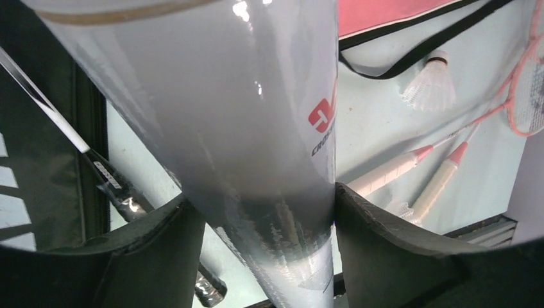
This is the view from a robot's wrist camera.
Q1. Check whether the distance from the camera to the point at (246, 127) exceeds 2 inches. (Y/N)
A1. Y

Q2. Give me the depth of the point at (260, 122).
A2. about 2.8 inches

Q3. Please report the distance between the lens and the point at (36, 149).
A3. about 8.1 inches

Q4. Find the difference in distance from the camera, the point at (290, 269) versus the point at (304, 170).
A4. about 1.8 inches

Q5. Is the point at (50, 171) nearer than 6 inches to the camera or not? (Y/N)
A5. N

Q6. From this vantage point, how far off is the point at (44, 72)?
A6. about 7.8 inches

Q7. How far does the point at (246, 127) sit from the point at (290, 269)?
A7. about 3.6 inches

